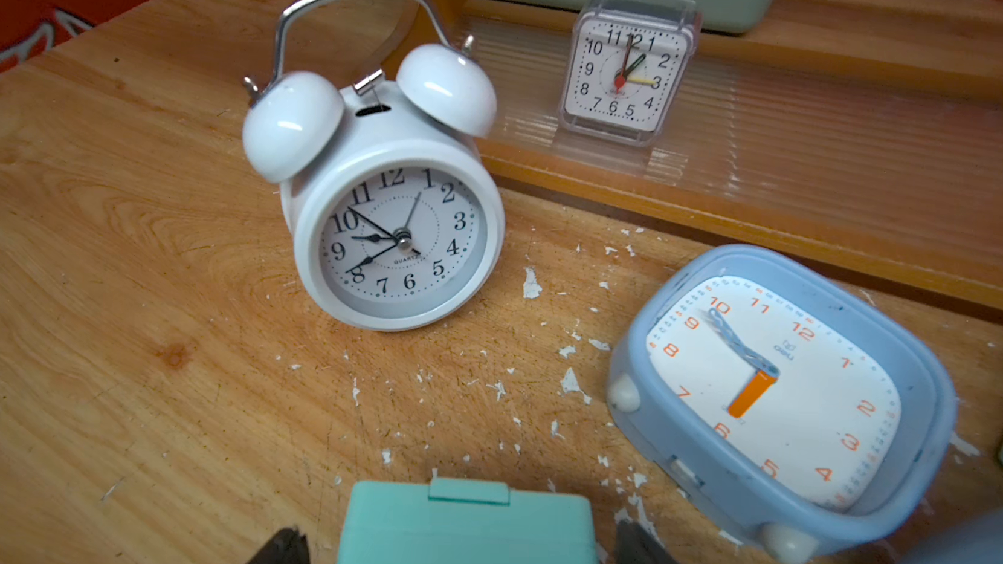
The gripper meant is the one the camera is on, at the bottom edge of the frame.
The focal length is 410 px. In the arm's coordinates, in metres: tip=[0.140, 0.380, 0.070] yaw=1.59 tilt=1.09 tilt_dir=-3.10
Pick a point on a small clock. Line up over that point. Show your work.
Small clock: at (779, 395)
Going straight down, the gripper lands at: (461, 549)
Gap right in the picture: about 0.113 m
Gap up in the picture: about 0.050 m
Picture right, in the arm's axes = (cos(yaw), sin(yaw)) = (cos(1.59), sin(1.59)) = (-0.019, 1.000)
Picture up, in the arm's axes = (-sin(yaw), cos(yaw)) = (-1.000, -0.019)
Move = gap right * picture right + gap up * picture up = 0.113 * (-0.019, 1.000) + 0.050 * (-1.000, -0.019) = (-0.052, 0.112) m
Target = tip + move = (0.140, 0.380) + (-0.052, 0.112) = (0.088, 0.492) m
Distance to move = sqrt((-0.052)^2 + 0.112^2) = 0.123 m
Lined up before the move (within 0.02 m)? 0.123 >= 0.02, so no
